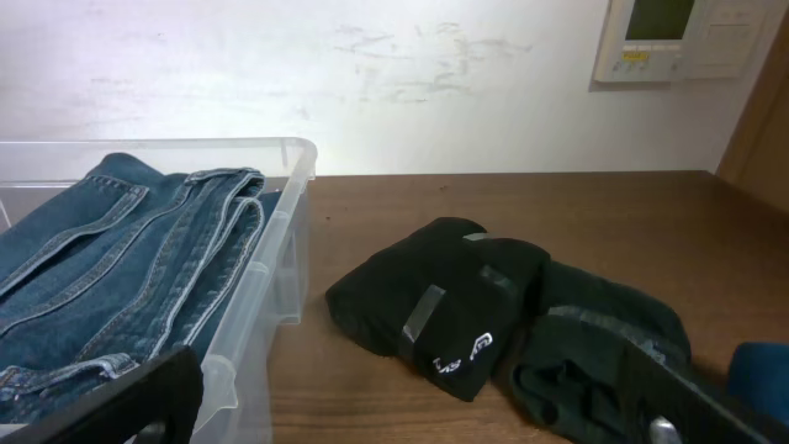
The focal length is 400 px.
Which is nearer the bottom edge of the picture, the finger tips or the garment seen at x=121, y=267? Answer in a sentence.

The finger tips are closer to the bottom edge than the garment seen at x=121, y=267.

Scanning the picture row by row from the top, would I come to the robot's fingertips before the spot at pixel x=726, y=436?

Yes.

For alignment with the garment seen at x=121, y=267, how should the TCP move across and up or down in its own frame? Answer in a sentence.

Move 6.6 inches to the left and 2.3 inches down.

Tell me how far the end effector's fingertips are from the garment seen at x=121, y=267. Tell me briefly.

8.9 inches away.

